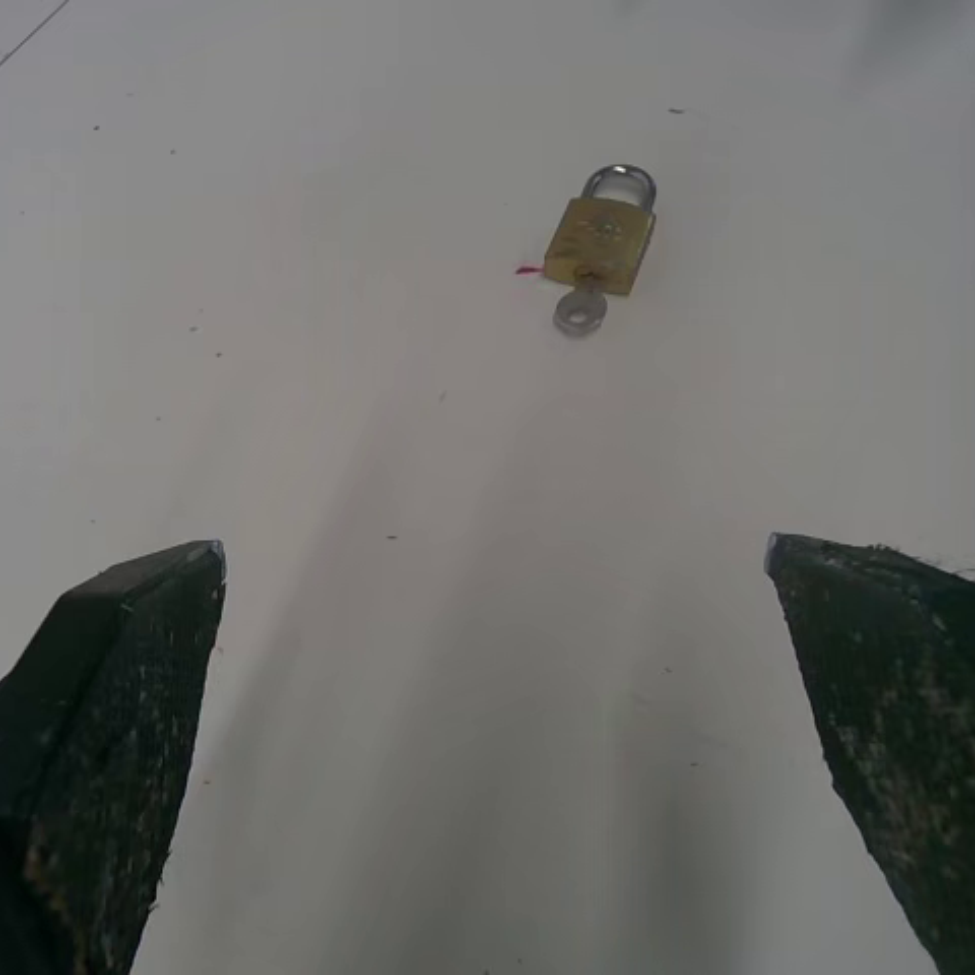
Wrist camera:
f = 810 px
What does the brass padlock measure across? (Unit: inches) Answer in JSON.
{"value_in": 1.0}
In the actual world, the key is how far from the brass padlock? (Unit: inches) Answer in JSON.
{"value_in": 0.8}
